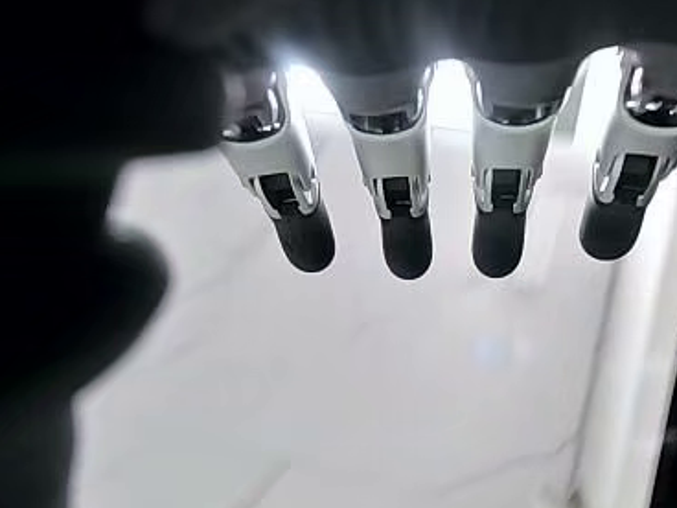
- From the camera's point of view, is the point at column 473, row 54 more than 11 centimeters away?
= No
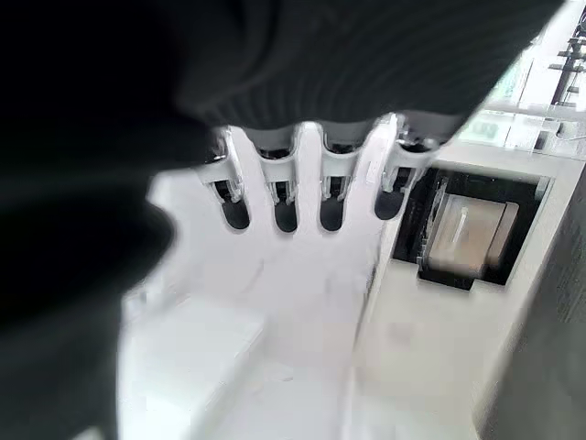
- From the camera's point of view, is the point at column 235, row 226 more than 30 centimeters away?
= No
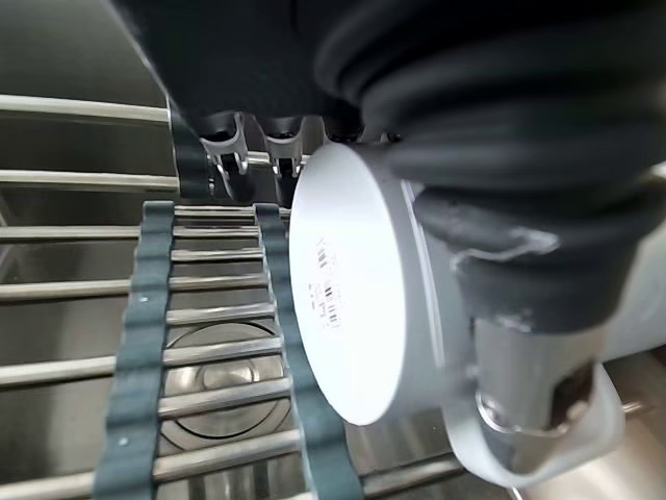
- From the camera's point of view, is the point at column 482, row 351 more than 4 centimeters away?
= Yes
